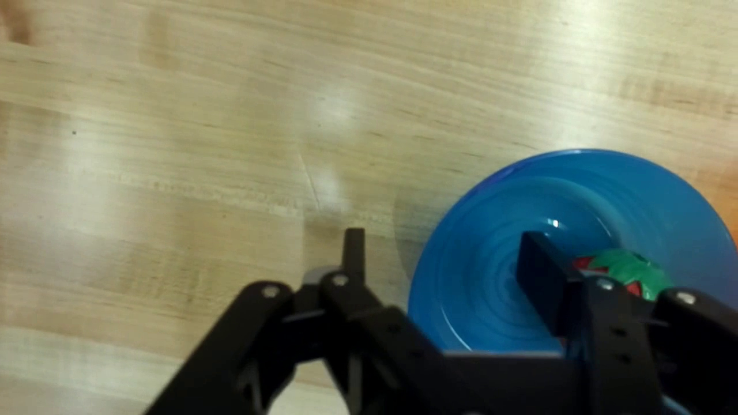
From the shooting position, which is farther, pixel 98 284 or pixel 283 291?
pixel 98 284

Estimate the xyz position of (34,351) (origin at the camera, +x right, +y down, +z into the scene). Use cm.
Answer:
(-16.2, 6.9, 20.4)

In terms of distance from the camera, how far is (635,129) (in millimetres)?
188

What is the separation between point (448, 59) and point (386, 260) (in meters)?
0.094

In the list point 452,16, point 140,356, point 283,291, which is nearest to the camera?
point 283,291

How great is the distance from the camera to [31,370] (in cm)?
20.6

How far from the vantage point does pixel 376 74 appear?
0.609 ft

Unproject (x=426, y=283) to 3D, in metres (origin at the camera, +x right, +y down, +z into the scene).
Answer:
(0.025, 0.034, 0.190)

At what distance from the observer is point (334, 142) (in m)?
0.190

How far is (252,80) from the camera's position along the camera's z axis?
186 millimetres

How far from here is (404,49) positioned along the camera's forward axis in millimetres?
184

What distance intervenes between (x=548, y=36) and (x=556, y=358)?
0.472ft

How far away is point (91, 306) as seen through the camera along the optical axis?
0.201 meters

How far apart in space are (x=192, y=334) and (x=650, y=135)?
9.03 inches

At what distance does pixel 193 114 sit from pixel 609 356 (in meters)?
0.179

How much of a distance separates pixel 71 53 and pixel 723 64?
0.284 metres

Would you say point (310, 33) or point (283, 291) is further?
point (310, 33)

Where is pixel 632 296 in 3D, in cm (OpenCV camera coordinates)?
(7.6, 2.6, 12.2)

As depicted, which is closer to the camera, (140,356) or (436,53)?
(436,53)

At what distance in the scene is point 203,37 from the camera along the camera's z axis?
184mm

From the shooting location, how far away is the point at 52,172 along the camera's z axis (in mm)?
193

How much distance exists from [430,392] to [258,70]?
158 mm

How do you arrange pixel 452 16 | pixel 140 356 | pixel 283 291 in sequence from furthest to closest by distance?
pixel 140 356, pixel 452 16, pixel 283 291
